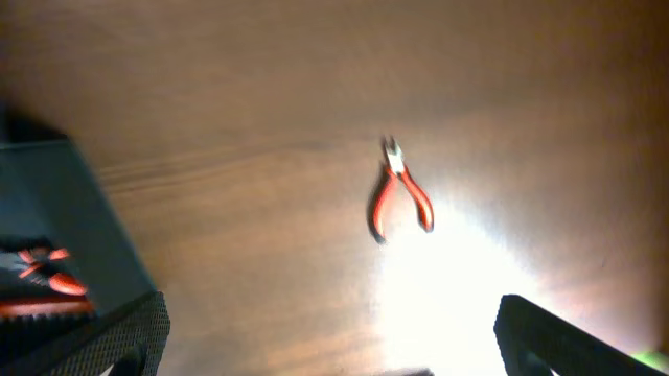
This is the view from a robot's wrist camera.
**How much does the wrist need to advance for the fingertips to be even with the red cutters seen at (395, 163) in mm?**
275 mm.

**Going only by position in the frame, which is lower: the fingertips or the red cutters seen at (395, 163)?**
The fingertips.

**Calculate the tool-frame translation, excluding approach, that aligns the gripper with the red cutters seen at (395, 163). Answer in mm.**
Right 68 mm and down 59 mm.

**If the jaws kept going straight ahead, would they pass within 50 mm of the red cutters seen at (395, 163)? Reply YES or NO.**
NO.

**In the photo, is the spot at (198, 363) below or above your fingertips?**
Below.

